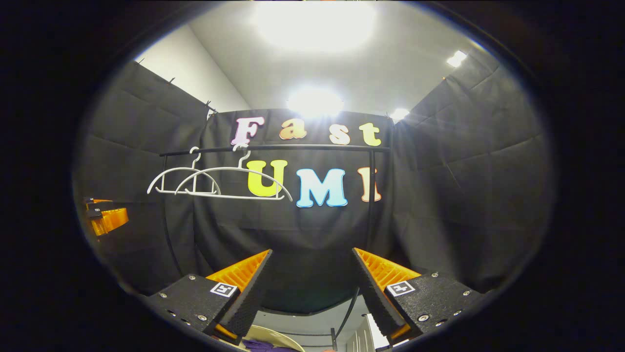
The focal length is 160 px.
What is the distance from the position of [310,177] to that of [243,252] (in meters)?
0.776

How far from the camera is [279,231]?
96.0cm

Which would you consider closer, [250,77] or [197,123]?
[197,123]

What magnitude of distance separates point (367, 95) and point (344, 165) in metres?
2.194

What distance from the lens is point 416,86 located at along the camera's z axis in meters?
1.742

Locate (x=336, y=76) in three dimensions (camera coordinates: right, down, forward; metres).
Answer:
(0.364, -1.860, 1.948)

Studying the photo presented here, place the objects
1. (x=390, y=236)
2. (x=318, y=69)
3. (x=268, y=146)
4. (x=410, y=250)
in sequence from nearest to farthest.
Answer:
(x=268, y=146)
(x=410, y=250)
(x=390, y=236)
(x=318, y=69)

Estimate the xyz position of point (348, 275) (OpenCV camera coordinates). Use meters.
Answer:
(0.255, 0.796, 0.930)

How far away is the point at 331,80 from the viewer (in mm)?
2095

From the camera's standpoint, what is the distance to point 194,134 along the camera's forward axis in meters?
1.084

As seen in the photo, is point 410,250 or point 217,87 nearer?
point 410,250

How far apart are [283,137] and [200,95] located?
5.283 ft

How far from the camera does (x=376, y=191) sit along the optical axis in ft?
3.563

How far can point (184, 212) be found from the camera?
0.850m

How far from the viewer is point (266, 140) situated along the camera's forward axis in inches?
48.41

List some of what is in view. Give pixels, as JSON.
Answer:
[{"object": "round cream hamper", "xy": [273, 337]}]

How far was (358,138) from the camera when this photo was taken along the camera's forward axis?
1246 millimetres

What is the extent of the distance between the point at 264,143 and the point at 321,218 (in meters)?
0.806
